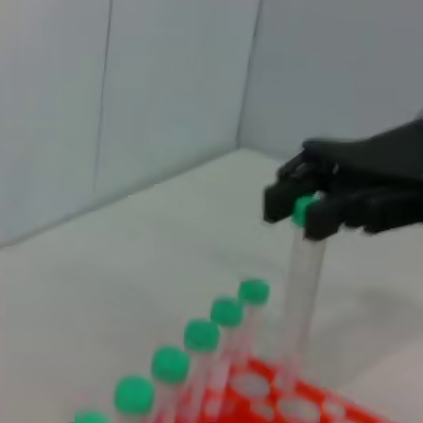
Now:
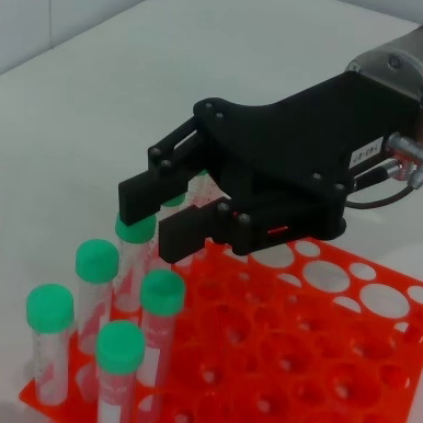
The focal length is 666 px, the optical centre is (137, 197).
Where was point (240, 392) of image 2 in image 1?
out of view
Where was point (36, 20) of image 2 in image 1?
[83, 184]
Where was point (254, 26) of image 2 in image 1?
hidden
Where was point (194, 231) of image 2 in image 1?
moved
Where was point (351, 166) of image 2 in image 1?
moved
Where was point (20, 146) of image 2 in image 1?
[59, 295]
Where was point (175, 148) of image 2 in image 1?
moved
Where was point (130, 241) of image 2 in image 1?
[164, 384]
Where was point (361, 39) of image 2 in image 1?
hidden
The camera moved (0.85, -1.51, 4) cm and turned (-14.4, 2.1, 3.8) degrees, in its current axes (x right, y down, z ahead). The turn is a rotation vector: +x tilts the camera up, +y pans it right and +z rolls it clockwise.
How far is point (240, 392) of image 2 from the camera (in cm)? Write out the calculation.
Same point in image 1: out of view, so can't triangulate
Depth by eye ~ 35.2 cm
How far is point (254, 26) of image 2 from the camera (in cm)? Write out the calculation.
Same point in image 1: hidden, so can't triangulate
Depth by eye ~ 85.9 cm
